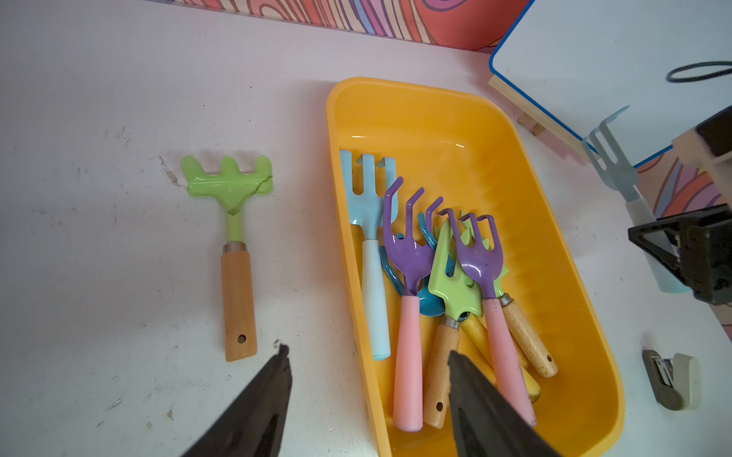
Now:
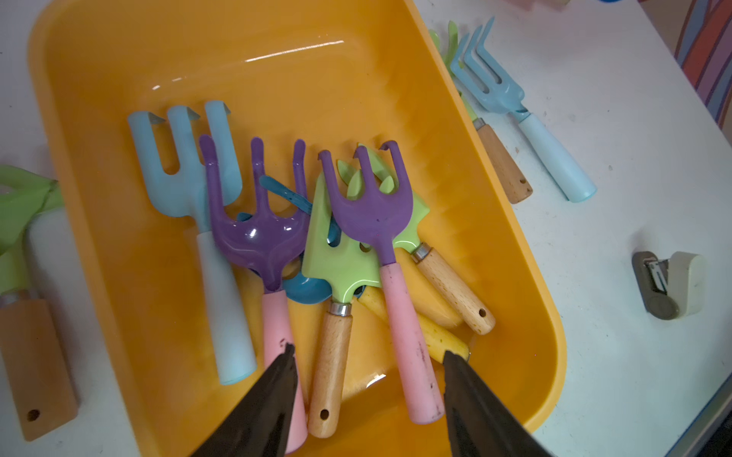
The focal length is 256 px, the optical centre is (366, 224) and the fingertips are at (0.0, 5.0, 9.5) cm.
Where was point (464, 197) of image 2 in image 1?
[536, 266]
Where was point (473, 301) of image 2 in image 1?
[542, 347]
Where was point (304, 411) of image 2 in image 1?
[422, 400]
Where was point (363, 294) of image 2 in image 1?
[468, 318]
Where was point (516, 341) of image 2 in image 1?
[576, 386]
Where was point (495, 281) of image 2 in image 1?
[559, 334]
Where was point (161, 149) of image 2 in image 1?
[353, 176]
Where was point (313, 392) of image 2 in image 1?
[429, 386]
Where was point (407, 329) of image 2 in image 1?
[509, 349]
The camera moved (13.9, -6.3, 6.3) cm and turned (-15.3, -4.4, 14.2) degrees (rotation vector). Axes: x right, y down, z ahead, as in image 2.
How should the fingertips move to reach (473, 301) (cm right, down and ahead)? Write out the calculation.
Match in image 1: (542, 347)
Lens distortion: small
Corrected for the turn = (542, 347) rotated by (15.3, 4.4, -14.2) degrees = (576, 229)
Shift in x = 576 - 473 = 103 px
Pixels from centre = 576 - 366 = 210 px
Depth = (focal length × move right - pixels from centre × move ahead) / shift = (256 × 13.9 - 210 × 6.3) / 103 = (3558.4 - 1323) / 103 = 2235.4 / 103 = 21.7 cm
Right of the camera ≈ 9.1 cm
Down from the camera ≈ 6.1 cm
From the fingertips = (right, down, depth) - fingertips = (9.1, 6.1, 21.7) - (0.0, 5.0, 9.5) = (9.1, 1.1, 12.2) cm
Would the fingertips close on that exact spot? no
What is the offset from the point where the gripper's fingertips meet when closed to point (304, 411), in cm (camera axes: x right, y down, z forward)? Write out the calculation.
Match in image 1: (422, 400)
Lens distortion: small
Corrected for the turn = (422, 400) rotated by (15.3, 4.4, -14.2) degrees = (464, 298)
Shift in x = 464 - 304 = 160 px
Pixels from centre = 464 - 366 = 98 px
Depth = (focal length × move right - pixels from centre × move ahead) / shift = (256 × 13.9 - 98 × 6.3) / 160 = (3558.4 - 617.4) / 160 = 2941 / 160 = 18.4 cm
Right of the camera ≈ -4.5 cm
Down from the camera ≈ 12.6 cm
From the fingertips = (right, down, depth) - fingertips = (-4.5, 12.6, 18.4) - (0.0, 5.0, 9.5) = (-4.5, 7.6, 8.9) cm
Would the fingertips close on that exact spot? no
